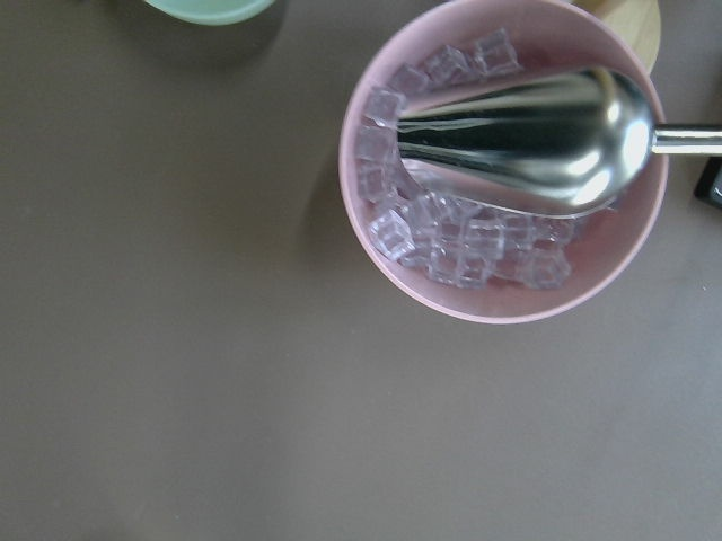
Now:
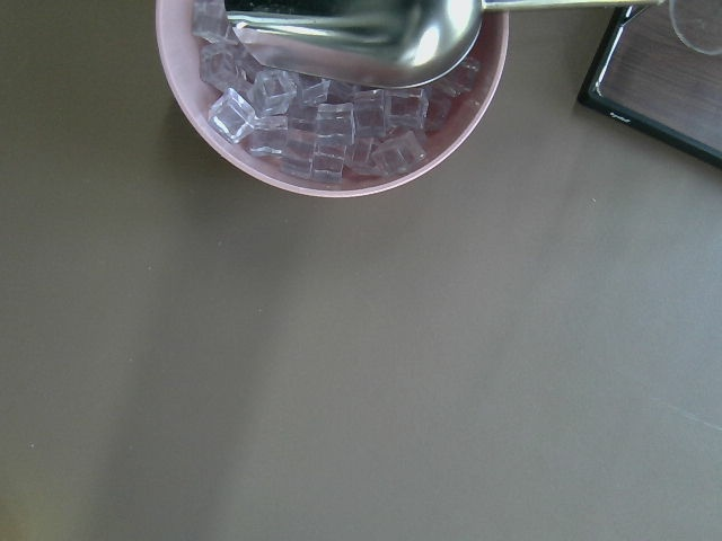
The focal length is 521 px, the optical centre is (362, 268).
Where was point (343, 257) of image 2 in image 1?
[468, 344]
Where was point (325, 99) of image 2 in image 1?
[475, 215]
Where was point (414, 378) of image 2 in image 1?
[532, 455]
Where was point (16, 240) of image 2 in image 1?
[162, 330]
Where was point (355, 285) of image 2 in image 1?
[479, 370]
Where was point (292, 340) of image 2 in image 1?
[420, 421]
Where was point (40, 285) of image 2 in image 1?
[185, 372]
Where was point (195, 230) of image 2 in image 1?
[331, 319]
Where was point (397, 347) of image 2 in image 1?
[517, 427]
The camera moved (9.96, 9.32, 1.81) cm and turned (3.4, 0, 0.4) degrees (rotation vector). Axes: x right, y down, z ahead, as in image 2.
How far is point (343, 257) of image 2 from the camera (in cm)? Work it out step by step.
Match in image 1: (468, 344)
Lens distortion: small
Corrected for the turn = (468, 344) rotated by (-3.4, 0, -0.4) degrees = (470, 375)
Parallax in x = 470 - 343 = 127 px
Pixels from centre = 470 - 362 = 108 px
Depth = (focal length × move right - pixels from centre × move ahead) / parallax = (521 × 9.96 - 108 × 1.81) / 127 = (5189.16 - 195.48) / 127 = 4993.68 / 127 = 39.3 cm
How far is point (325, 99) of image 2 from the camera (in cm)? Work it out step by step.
Match in image 1: (475, 215)
Lens distortion: small
Corrected for the turn = (475, 215) rotated by (-3.4, 0, -0.4) degrees = (474, 245)
Parallax in x = 474 - 325 = 149 px
Pixels from centre = 474 - 362 = 112 px
Depth = (focal length × move right - pixels from centre × move ahead) / parallax = (521 × 9.96 - 112 × 1.81) / 149 = (5189.16 - 202.72) / 149 = 4986.44 / 149 = 33.5 cm
